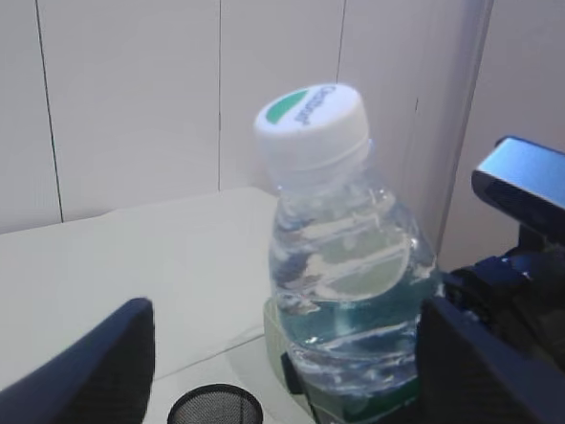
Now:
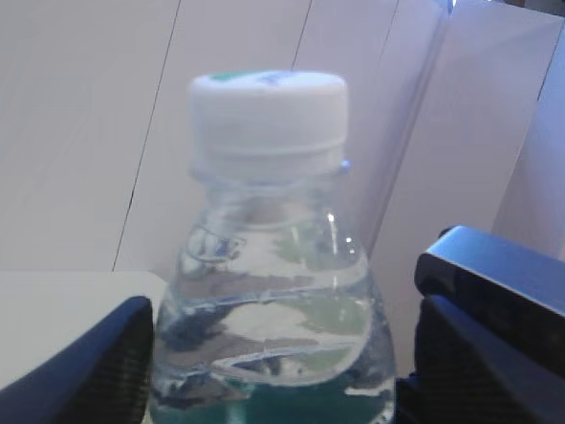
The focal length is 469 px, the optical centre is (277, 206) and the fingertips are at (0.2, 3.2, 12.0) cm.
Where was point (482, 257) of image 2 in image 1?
[528, 173]
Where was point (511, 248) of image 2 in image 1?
[553, 161]
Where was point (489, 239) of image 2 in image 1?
[538, 158]
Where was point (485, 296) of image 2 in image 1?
[529, 203]
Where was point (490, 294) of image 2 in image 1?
[533, 202]
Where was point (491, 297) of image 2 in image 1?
[534, 204]
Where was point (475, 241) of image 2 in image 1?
[522, 157]
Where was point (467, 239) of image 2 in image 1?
[515, 155]
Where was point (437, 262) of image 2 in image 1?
[486, 178]
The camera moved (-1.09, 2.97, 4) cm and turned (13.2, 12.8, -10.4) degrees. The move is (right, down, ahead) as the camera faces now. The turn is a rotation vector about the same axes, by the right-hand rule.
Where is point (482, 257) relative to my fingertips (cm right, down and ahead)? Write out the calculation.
In image 1: (528, 173)
Lens distortion: small
With the camera's turn undone = (528, 173) rotated by (-13.2, -12.8, 10.4) degrees = (402, 314)
Parallax in x = 402 - 482 = -80 px
Pixels from centre = 402 - 277 = 125 px
Depth = (focal length · move right - pixels from centre · move ahead) / parallax = (469 · (-1.09) - 125 · 4) / (-80) = (-511.21 - 500) / (-80) = -1011.21 / (-80) = 12.6 cm
Right of the camera = (x - centre x) · depth / focal length = (482 - 277) · 12.6 / 469 = 5.5 cm
Down from the camera = (y - centre y) · depth / focal length = (257 - 206) · 12.6 / 469 = 1.4 cm
Offset = (right, down, depth) - fingertips = (5.5, 1.4, 12.6) - (0.2, 3.2, 12.0) = (5.3, -1.8, 0.6) cm
Is that point where the fingertips would close? no
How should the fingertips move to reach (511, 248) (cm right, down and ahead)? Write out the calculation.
In image 1: (553, 161)
Lens distortion: small
With the camera's turn undone = (553, 161) rotated by (-13.2, -12.8, 10.4) degrees = (423, 306)
Parallax in x = 423 - 511 = -88 px
Pixels from centre = 423 - 277 = 146 px
Depth = (focal length · move right - pixels from centre · move ahead) / parallax = (469 · (-1.09) - 146 · 4) / (-88) = (-511.21 - 584) / (-88) = -1095.21 / (-88) = 12.4 cm
Right of the camera = (x - centre x) · depth / focal length = (511 - 277) · 12.4 / 469 = 6.2 cm
Down from the camera = (y - centre y) · depth / focal length = (248 - 206) · 12.4 / 469 = 1.1 cm
Offset = (right, down, depth) - fingertips = (6.2, 1.1, 12.4) - (0.2, 3.2, 12.0) = (6.0, -2.1, 0.4) cm
Is that point where the fingertips would close? no
